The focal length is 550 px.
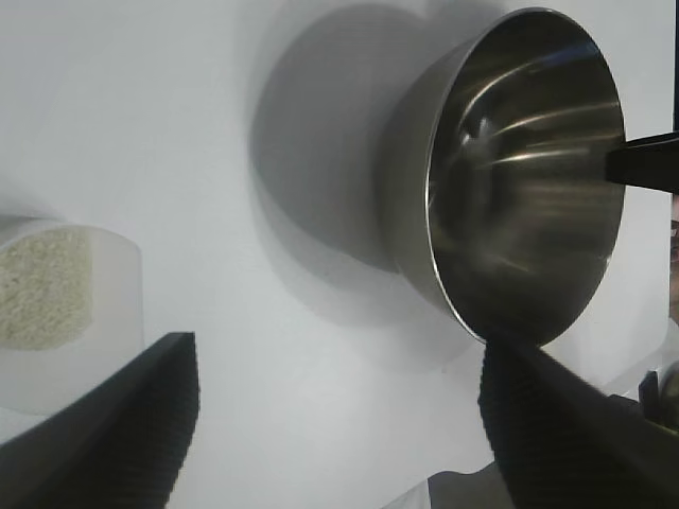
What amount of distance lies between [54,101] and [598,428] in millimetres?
275

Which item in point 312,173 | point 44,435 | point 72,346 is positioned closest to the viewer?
point 44,435

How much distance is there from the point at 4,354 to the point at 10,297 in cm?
2.7

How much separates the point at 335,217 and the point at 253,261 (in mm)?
70

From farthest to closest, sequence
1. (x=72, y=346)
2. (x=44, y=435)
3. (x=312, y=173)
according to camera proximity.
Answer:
(x=312, y=173) > (x=72, y=346) > (x=44, y=435)

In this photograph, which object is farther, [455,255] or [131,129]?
[455,255]

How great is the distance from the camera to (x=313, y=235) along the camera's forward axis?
1.217ft

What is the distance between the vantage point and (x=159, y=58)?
297 mm

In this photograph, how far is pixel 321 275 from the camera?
1.249 ft

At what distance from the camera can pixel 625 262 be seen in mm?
659

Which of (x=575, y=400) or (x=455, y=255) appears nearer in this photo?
(x=575, y=400)

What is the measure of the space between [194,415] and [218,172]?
22.2 cm

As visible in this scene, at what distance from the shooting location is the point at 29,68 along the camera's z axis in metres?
0.259

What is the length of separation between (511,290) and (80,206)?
0.978ft

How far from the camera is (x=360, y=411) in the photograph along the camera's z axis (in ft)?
1.378

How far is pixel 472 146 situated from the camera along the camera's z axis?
43.4cm

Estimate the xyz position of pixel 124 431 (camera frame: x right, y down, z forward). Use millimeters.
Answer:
(-34, 30, 86)

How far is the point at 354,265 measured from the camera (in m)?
0.399

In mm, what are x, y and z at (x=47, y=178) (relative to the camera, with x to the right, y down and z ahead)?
(-145, -30, 268)

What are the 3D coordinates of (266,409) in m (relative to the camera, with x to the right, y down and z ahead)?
(-0.053, 0.113, 0.366)

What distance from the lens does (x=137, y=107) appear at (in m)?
0.292

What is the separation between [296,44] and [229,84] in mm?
56
